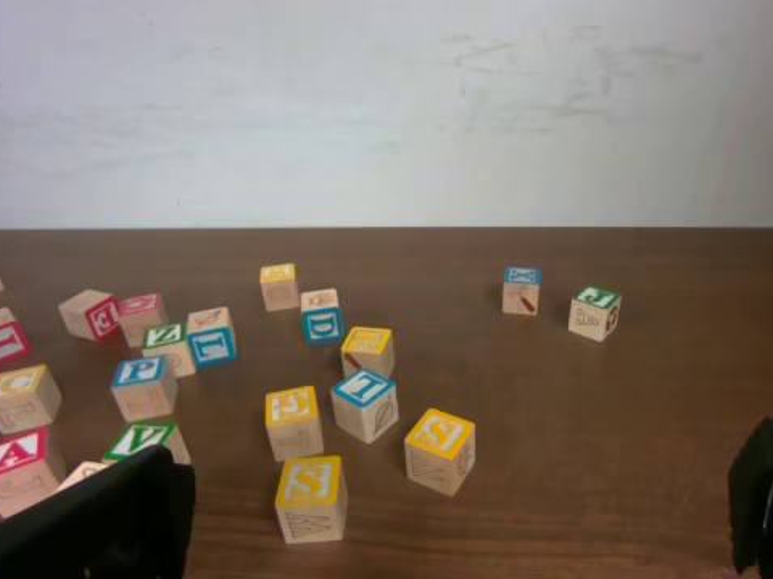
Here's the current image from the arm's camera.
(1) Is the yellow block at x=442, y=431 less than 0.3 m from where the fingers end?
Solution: Yes.
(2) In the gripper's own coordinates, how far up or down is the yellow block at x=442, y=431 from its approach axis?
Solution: 0.126 m down.
